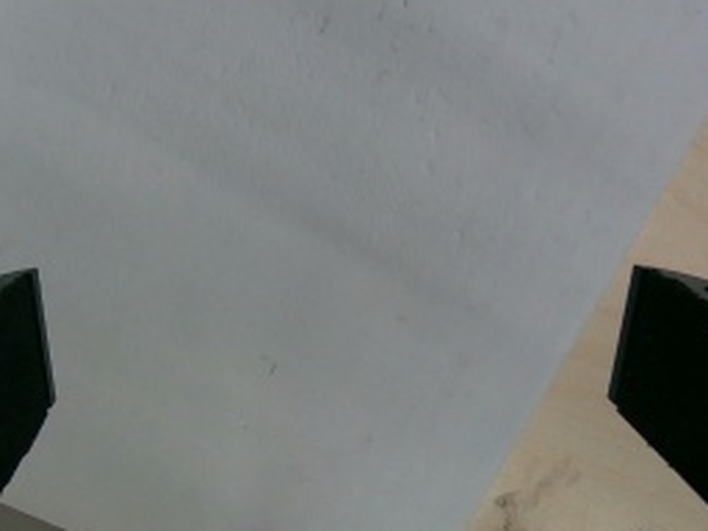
depth order the point at (369, 123) vs the point at (37, 416) - farther ... The point at (369, 123)
camera depth of the point at (264, 388) ... 234mm
the point at (438, 280) distance from viewpoint ... 238mm
range to the point at (410, 366) ... 242mm
the point at (430, 159) z distance from camera ... 230mm
